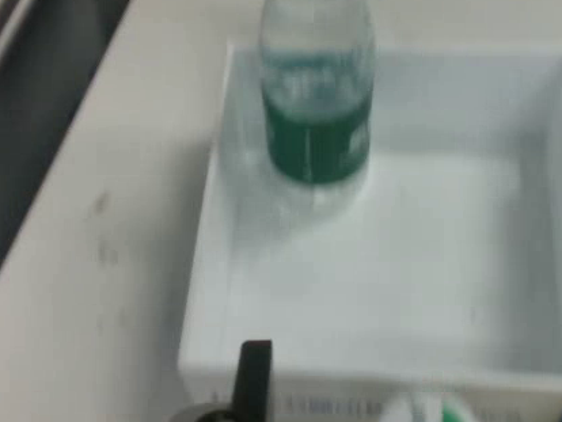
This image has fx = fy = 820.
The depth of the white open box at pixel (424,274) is 47 centimetres.
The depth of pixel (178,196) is 52 centimetres.
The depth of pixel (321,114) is 42 centimetres.
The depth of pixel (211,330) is 42 centimetres.
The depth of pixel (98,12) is 102 centimetres.
